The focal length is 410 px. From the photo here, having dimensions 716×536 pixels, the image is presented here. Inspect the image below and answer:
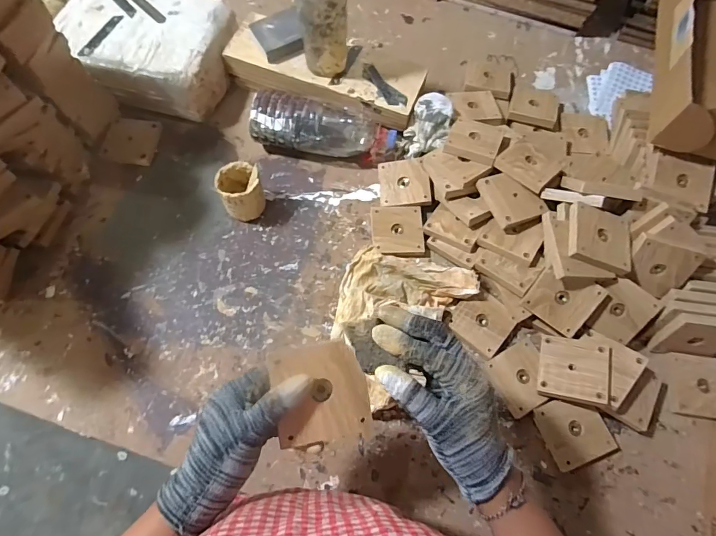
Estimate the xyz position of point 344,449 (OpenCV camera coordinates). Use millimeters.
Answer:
(-18, 235, 530)

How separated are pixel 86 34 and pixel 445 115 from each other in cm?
59.9

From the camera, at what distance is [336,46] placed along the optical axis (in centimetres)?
62.9

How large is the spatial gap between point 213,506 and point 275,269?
0.368 m

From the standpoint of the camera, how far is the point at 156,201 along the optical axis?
66.2 cm

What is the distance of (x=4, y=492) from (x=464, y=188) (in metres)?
1.526

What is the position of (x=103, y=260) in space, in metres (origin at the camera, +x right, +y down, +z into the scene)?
(-0.385, -0.012, 0.621)

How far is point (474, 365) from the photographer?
34.0cm

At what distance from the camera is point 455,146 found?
2.102ft

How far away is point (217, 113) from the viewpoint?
2.439 ft

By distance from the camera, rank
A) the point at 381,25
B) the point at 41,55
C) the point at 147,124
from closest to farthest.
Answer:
1. the point at 41,55
2. the point at 147,124
3. the point at 381,25

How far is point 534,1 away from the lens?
78.9 cm

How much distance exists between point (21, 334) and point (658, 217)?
88.4cm

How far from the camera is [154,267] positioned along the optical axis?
62.0 centimetres

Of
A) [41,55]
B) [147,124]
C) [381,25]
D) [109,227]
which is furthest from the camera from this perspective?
[381,25]

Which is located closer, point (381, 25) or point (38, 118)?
point (38, 118)

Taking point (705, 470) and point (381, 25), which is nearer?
point (705, 470)

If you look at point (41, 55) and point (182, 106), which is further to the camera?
point (182, 106)

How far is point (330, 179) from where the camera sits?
2.291ft

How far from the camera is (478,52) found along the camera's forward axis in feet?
2.668

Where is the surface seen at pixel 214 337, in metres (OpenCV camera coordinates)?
(-0.203, 0.099, 0.579)

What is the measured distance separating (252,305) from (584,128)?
0.669 m

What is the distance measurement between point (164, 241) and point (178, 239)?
0.066ft
